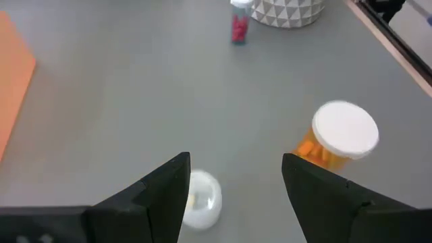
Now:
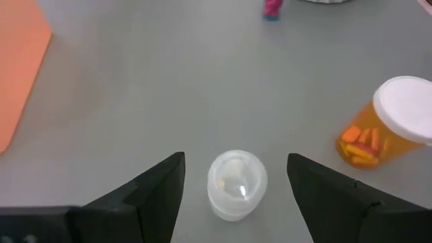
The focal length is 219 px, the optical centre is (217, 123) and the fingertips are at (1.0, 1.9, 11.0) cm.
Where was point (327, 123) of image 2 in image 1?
[287, 138]
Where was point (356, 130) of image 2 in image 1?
[309, 144]
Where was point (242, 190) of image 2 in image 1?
[208, 201]
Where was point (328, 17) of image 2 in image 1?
[289, 41]
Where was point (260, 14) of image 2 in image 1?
[230, 39]
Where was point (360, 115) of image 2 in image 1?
[309, 133]
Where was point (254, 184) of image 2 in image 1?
[212, 197]
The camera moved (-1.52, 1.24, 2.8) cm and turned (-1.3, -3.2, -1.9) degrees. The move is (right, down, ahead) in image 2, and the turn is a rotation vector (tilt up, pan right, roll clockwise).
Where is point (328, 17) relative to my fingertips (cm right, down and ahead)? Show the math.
Match in image 1: (289, 41)
Lens distortion: small
Corrected for the turn = (289, 41) rotated by (1.3, 3.2, 1.9) degrees = (306, 36)
Parallax in x = 306 - 328 = -22 px
Pixels from centre = 306 - 217 = 89 px
Depth = (focal length * move right - pixels from centre * move ahead) / parallax = (219 * (-1.52) - 89 * 2.8) / (-22) = (-332.88 - 249.2) / (-22) = -582.08 / (-22) = 26.5 cm
Right of the camera ≈ 13.5 cm
Down from the camera ≈ -13.0 cm
From the fingertips = (right, down, depth) - fingertips = (13.5, -13.0, 26.5) - (1.0, 1.9, 11.0) = (12.5, -14.9, 15.5) cm
If I closed now, would that point be between the fingertips? no
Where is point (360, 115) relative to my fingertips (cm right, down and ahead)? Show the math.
Match in image 1: (309, 133)
Lens distortion: small
Corrected for the turn = (309, 133) rotated by (1.3, 3.2, 1.9) degrees = (323, 132)
Parallax in x = 323 - 360 = -37 px
Pixels from centre = 323 - 217 = 106 px
Depth = (focal length * move right - pixels from centre * move ahead) / parallax = (219 * (-1.52) - 106 * 2.8) / (-37) = (-332.88 - 296.8) / (-37) = -629.68 / (-37) = 17.0 cm
Right of the camera = (x - centre x) * depth / focal length = (360 - 217) * 17.0 / 219 = 11.1 cm
Down from the camera = (y - centre y) * depth / focal length = (115 - 123) * 17.0 / 219 = -0.6 cm
From the fingertips = (right, down, depth) - fingertips = (11.1, -0.6, 17.0) - (1.0, 1.9, 11.0) = (10.1, -2.5, 6.0) cm
If I closed now, would that point be between the fingertips? no
